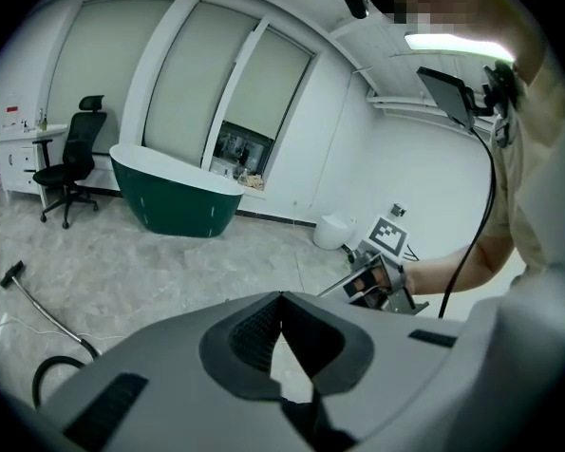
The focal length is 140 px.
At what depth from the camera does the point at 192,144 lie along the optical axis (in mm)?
1407

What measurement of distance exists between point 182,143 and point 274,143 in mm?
1192

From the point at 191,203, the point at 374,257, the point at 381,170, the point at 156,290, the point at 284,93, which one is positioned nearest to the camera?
the point at 374,257

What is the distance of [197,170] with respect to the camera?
133.6 centimetres

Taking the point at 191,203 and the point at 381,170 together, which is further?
the point at 381,170

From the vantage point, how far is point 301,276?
143.0cm

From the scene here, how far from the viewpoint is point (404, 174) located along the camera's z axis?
65.33 inches

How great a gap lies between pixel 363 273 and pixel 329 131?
2280 mm

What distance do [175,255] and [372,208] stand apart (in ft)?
8.439

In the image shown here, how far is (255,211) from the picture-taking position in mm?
2100

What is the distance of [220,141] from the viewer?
61.39 inches

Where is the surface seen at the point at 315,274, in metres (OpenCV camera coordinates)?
(0.372, 0.546, 1.543)

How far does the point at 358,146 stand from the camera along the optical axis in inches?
84.22

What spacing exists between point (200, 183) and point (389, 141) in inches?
110.05

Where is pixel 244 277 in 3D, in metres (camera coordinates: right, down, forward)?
(-0.312, 0.430, 1.128)

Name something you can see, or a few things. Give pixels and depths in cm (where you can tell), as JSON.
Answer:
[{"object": "office chair", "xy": [70, 166]}, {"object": "green bathtub", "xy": [175, 204], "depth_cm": 95.9}]

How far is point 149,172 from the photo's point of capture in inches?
29.35

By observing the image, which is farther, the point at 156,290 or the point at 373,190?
the point at 373,190
